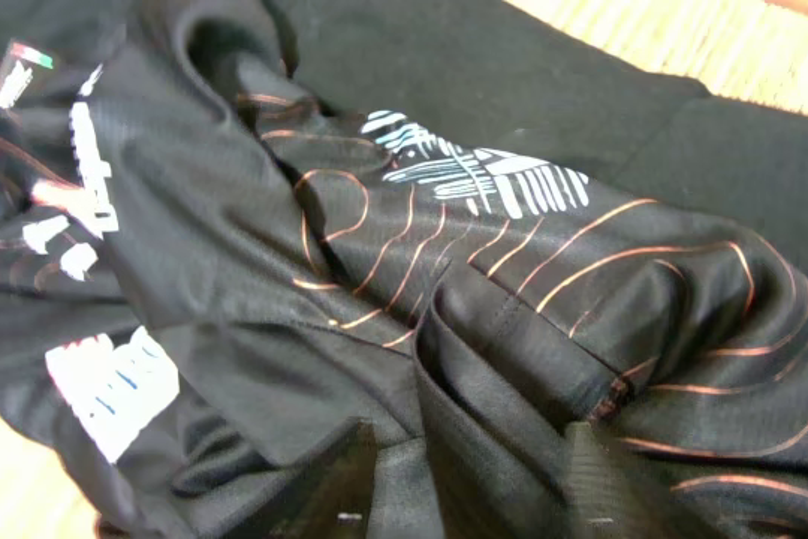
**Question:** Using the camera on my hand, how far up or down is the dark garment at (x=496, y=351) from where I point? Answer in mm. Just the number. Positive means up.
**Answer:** +3

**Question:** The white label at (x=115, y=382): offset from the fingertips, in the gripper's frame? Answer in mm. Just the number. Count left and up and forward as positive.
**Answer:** (+114, -26, +52)

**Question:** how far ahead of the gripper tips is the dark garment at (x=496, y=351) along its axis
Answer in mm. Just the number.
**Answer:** 29

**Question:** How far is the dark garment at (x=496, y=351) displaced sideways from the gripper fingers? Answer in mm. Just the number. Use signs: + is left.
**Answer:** -6

